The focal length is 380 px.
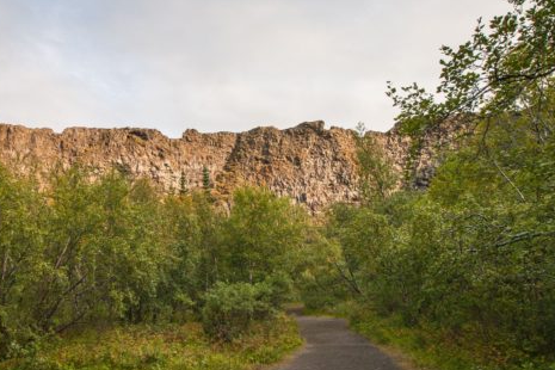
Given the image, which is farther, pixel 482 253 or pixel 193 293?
pixel 193 293

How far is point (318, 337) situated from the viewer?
2104cm

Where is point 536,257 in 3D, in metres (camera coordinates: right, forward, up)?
(4.42, 7.48, -1.31)

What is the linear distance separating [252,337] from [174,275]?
7.90m

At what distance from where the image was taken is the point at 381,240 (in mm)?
22412

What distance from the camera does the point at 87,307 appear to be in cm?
1401

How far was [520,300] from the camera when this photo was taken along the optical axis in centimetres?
1069

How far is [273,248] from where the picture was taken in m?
23.5

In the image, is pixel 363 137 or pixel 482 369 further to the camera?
pixel 363 137

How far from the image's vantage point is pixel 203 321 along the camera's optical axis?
17267 millimetres

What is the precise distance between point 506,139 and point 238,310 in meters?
12.2

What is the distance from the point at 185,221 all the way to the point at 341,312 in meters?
16.4

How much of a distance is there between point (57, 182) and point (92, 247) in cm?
308

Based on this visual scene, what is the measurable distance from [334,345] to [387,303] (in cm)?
580

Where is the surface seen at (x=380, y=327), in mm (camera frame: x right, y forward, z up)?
(5038, 20223, -7370)

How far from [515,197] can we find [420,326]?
27.7 feet

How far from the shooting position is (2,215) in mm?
10989

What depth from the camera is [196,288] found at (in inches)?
882

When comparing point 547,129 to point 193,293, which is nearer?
point 547,129

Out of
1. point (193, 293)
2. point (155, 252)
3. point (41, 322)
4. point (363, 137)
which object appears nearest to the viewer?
point (41, 322)

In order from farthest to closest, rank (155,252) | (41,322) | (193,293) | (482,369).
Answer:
1. (193,293)
2. (155,252)
3. (41,322)
4. (482,369)

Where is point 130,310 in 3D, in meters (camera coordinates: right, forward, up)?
(-7.89, 18.86, -6.74)

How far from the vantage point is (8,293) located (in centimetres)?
1167
